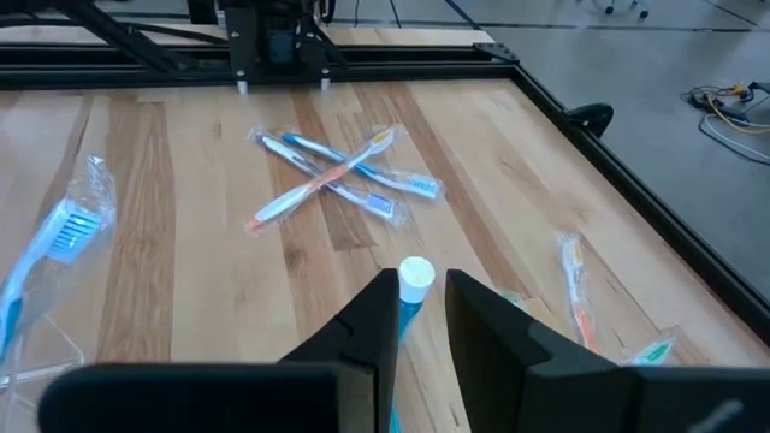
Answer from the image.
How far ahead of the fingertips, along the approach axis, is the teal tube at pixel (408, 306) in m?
0.116 metres ahead.
